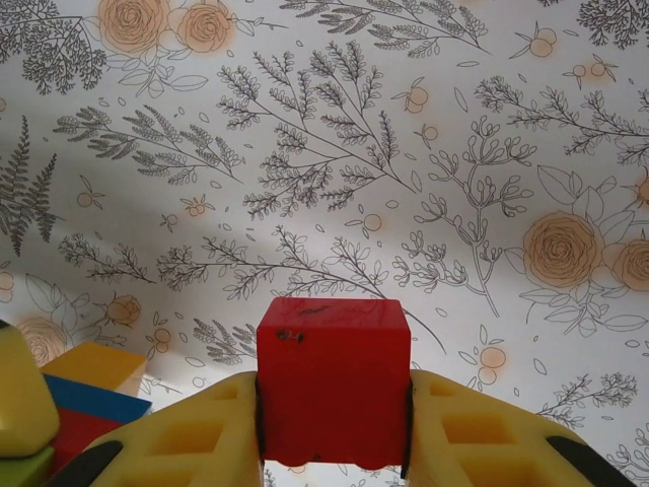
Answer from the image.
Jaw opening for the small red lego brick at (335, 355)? about 1.2 inches
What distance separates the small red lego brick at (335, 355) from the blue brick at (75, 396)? about 4.4 inches
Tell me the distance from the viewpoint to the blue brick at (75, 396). about 5.4 inches
